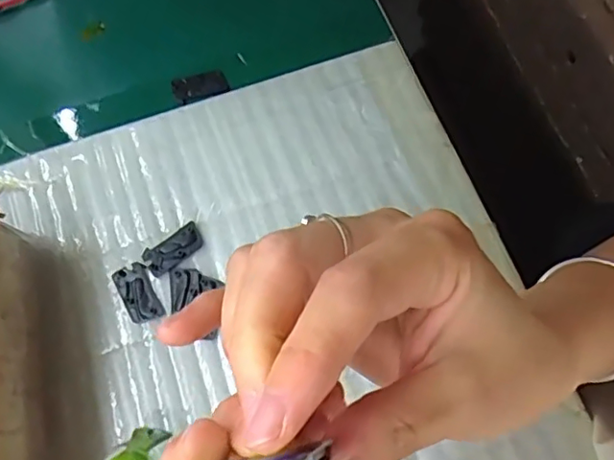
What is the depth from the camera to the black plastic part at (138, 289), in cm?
31.3
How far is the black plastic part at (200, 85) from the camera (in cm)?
36.3
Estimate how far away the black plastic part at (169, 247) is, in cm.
32.0
